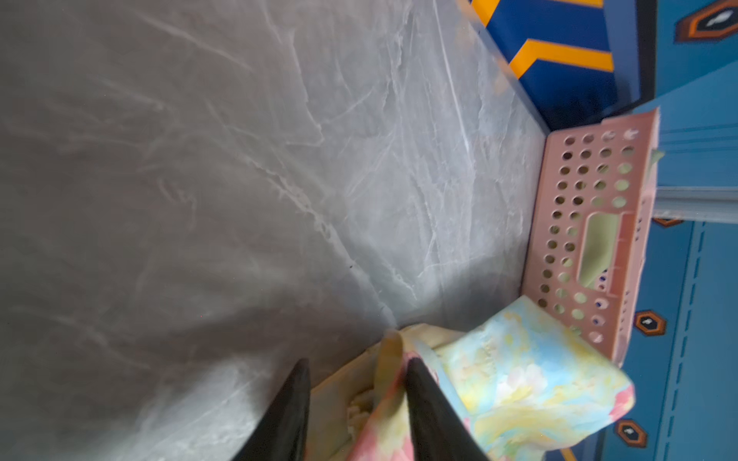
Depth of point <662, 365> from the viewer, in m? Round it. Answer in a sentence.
The range from the camera to point <662, 365> is 0.47 m.

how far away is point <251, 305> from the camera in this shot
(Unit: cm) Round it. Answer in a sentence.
In this image, the depth of point <251, 305> is roughly 10 cm.

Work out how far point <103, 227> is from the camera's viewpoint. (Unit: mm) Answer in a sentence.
In this image, the depth of point <103, 227> is roughly 68 mm.

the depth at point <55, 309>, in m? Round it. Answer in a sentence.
The distance between the lens and point <55, 309> is 0.06 m.

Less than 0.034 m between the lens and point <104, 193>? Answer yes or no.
No

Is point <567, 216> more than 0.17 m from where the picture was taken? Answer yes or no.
Yes

